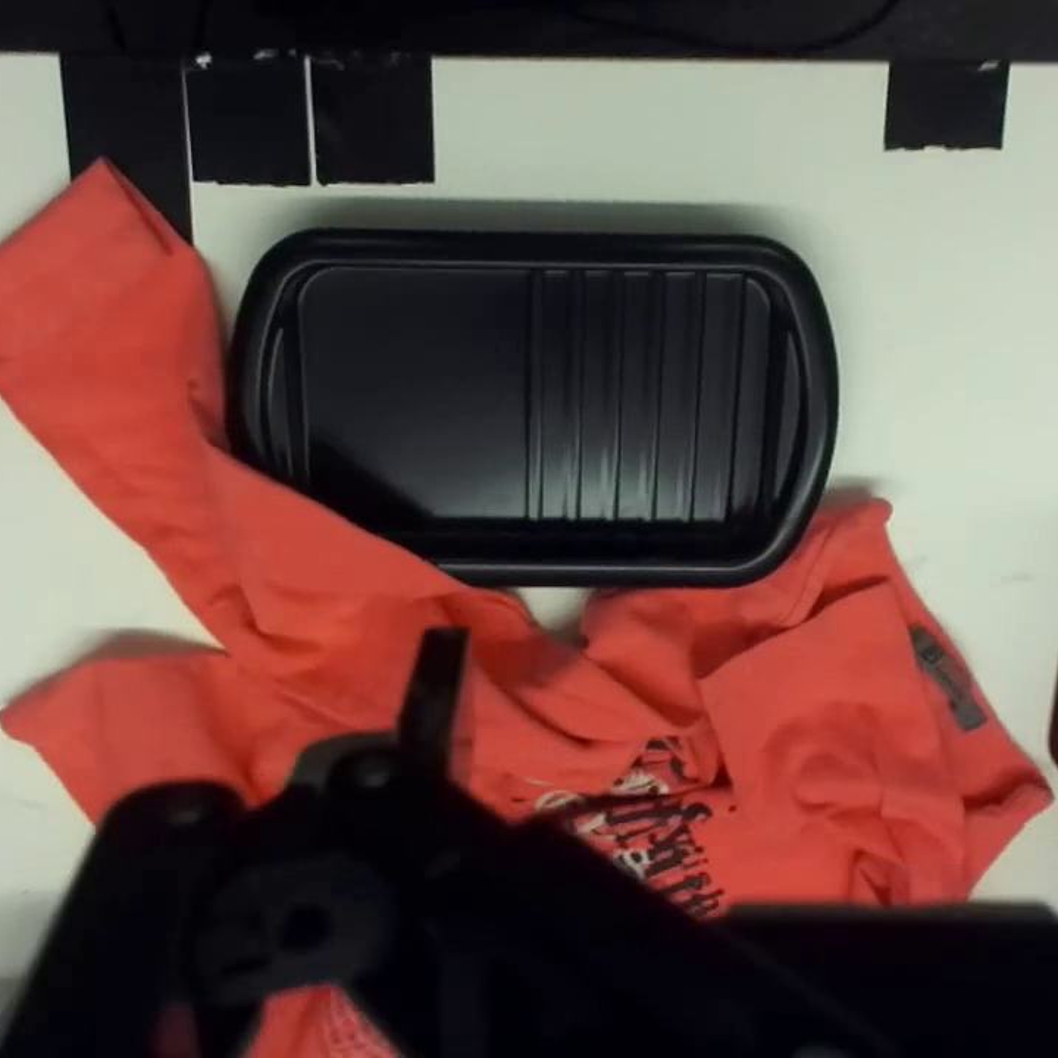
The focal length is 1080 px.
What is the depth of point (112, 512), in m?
0.490
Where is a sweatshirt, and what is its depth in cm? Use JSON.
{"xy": [822, 704], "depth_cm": 50.9}
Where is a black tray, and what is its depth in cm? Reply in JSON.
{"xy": [425, 391], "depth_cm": 47.4}
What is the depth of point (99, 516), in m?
0.497
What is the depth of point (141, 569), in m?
0.505
